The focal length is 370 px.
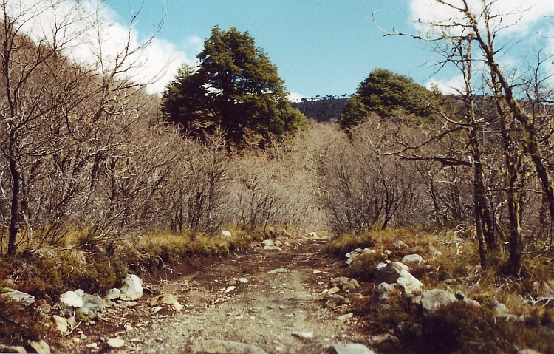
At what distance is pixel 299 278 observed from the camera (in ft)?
29.2

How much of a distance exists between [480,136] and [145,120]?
833 centimetres

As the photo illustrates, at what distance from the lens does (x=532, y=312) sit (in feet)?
13.4

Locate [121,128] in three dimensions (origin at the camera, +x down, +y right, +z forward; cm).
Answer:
(-108, -343, 812)

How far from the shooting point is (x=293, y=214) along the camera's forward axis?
2247 centimetres

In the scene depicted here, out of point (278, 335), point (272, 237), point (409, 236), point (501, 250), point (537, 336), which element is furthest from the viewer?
point (272, 237)

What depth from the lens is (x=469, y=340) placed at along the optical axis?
3732mm

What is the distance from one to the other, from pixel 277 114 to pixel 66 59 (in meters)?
16.3

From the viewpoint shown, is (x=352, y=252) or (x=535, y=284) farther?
(x=352, y=252)

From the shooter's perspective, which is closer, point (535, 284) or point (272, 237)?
point (535, 284)

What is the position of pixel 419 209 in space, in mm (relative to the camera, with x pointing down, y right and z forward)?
(1141, 5018, 12922)

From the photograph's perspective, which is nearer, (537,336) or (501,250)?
(537,336)

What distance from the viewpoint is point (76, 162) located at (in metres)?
6.77

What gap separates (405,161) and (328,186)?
3.85m

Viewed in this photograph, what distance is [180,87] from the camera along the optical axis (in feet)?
65.7

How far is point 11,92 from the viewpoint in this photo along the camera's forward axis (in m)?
5.33

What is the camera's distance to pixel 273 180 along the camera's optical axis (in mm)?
19359

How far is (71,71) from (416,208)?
1110 cm

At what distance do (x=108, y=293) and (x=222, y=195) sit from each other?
7.35m

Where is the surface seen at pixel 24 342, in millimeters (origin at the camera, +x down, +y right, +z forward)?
(1838, -2803, 4090)

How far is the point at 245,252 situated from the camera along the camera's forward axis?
13984 millimetres

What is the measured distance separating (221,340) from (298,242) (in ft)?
51.1

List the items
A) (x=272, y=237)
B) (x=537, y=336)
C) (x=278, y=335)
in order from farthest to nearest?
(x=272, y=237)
(x=278, y=335)
(x=537, y=336)
